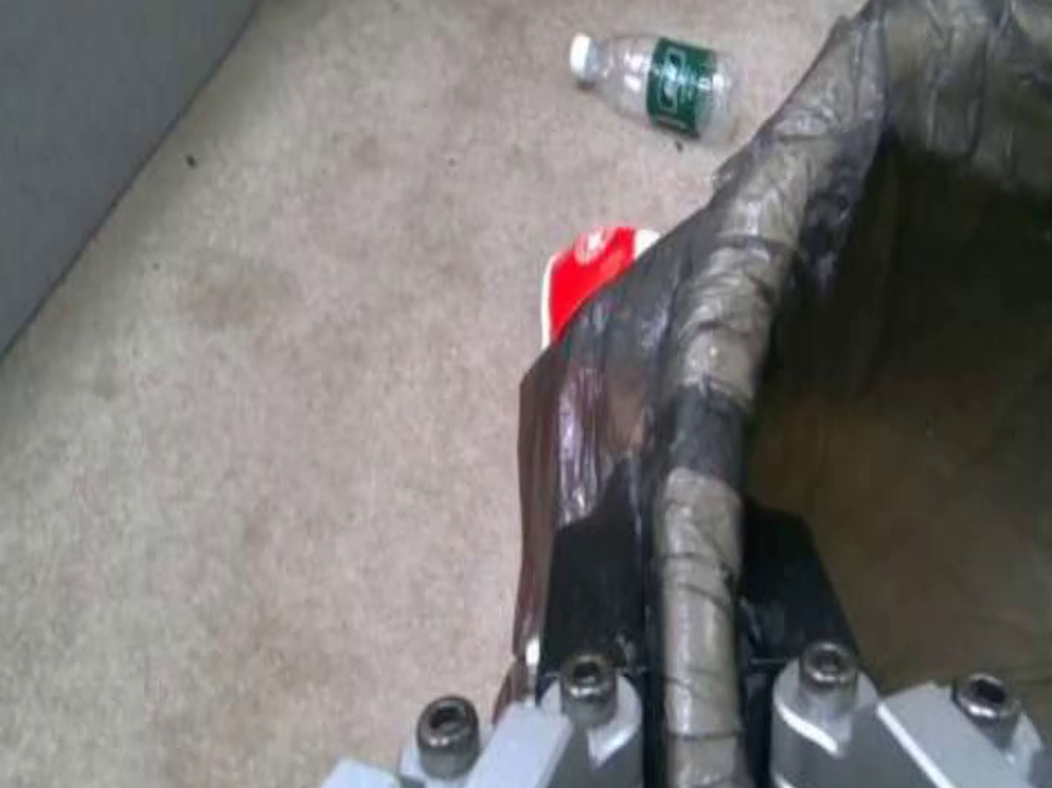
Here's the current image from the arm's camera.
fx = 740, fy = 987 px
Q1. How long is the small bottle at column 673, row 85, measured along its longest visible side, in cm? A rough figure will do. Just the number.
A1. 18

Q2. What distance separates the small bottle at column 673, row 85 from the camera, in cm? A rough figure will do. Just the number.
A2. 71

